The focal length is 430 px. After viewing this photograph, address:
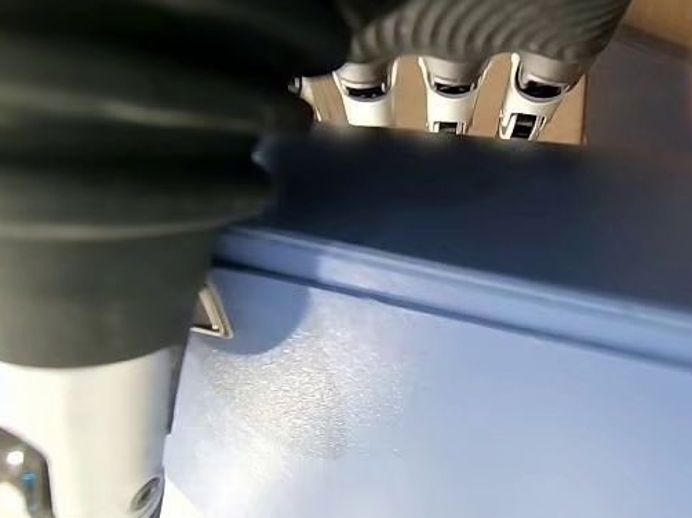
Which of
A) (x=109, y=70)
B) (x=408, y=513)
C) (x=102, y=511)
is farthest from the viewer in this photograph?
(x=408, y=513)

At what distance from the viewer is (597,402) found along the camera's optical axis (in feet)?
0.230

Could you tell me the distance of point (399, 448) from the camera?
0.089 m

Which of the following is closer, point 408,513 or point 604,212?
point 604,212

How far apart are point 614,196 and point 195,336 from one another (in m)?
0.086

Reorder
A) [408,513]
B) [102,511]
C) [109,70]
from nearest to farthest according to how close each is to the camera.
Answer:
1. [109,70]
2. [102,511]
3. [408,513]

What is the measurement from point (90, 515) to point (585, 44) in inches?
5.00

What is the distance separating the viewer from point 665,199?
79 mm

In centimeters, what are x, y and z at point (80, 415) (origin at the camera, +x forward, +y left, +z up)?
(6.7, 4.1, -2.4)

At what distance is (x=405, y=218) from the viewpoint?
76 mm

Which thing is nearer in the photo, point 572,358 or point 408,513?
point 572,358

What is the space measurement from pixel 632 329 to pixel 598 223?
20 mm

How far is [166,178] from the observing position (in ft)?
0.188

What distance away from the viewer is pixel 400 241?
0.235ft

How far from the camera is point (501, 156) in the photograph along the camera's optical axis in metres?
0.091

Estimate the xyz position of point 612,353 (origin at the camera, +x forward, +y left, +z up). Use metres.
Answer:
(0.065, -0.041, -0.014)

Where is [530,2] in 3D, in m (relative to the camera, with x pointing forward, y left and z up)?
(0.072, -0.030, 0.042)

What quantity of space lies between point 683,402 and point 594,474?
0.080 ft

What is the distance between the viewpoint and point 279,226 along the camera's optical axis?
7.4 cm

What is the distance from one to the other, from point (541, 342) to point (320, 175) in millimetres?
49

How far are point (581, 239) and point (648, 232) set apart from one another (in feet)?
0.040

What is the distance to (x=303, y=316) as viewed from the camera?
8.1 cm

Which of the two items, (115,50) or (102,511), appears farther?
(102,511)
